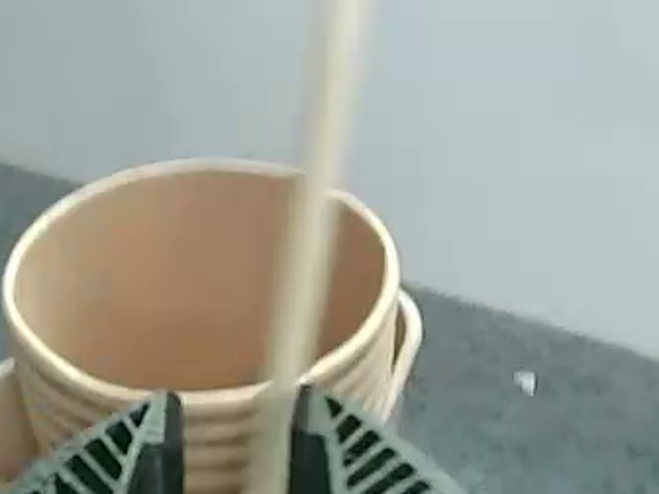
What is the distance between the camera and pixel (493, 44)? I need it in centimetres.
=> Depth: 41 centimetres.
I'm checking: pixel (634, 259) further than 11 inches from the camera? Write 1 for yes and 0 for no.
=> 1
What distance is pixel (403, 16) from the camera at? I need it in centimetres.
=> Roughly 43 centimetres.
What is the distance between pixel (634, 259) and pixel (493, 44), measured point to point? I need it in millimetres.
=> 123 millimetres
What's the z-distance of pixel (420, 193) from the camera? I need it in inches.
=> Maybe 18 inches.
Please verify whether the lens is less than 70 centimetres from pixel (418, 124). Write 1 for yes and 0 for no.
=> 1
